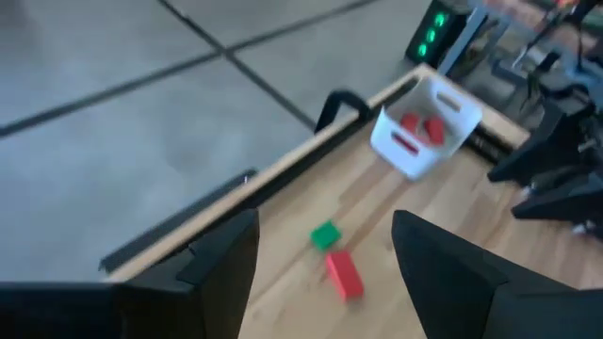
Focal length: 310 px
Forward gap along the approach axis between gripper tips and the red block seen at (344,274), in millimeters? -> I'd say 240 mm.
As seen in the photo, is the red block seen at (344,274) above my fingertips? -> No.
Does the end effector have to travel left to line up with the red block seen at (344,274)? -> no
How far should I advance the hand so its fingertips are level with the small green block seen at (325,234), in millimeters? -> 279 mm in the pointing direction.
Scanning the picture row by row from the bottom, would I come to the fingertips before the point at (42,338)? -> No.
